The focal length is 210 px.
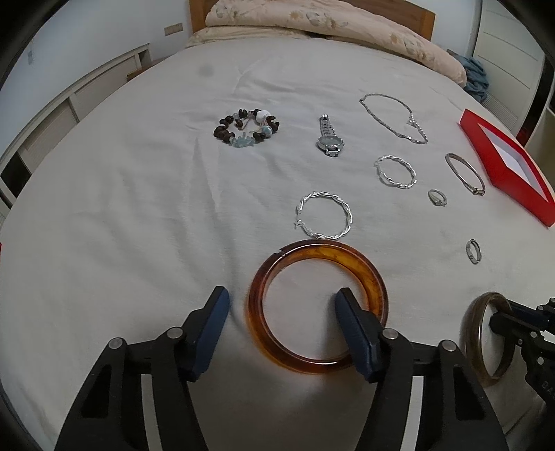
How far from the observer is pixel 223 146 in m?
0.183

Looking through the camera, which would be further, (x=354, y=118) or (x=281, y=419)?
(x=354, y=118)

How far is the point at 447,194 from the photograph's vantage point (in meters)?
0.158

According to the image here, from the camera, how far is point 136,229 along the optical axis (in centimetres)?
13.5

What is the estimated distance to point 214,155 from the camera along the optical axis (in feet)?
0.579

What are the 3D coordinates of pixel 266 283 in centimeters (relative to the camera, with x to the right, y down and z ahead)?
(-0.9, 2.6, 11.4)

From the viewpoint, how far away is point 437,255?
0.125 m

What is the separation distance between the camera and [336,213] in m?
0.143

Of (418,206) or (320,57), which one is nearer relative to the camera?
(418,206)

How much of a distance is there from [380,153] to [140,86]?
627 millimetres

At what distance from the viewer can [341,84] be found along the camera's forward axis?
0.294 meters

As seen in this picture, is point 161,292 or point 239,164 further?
point 239,164

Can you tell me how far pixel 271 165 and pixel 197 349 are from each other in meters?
0.143

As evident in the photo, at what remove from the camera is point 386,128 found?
8.40 inches

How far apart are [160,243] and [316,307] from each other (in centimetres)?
10.8

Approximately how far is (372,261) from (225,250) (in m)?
0.090

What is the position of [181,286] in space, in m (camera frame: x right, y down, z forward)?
(-0.060, 0.030, 0.114)

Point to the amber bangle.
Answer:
(317, 305)
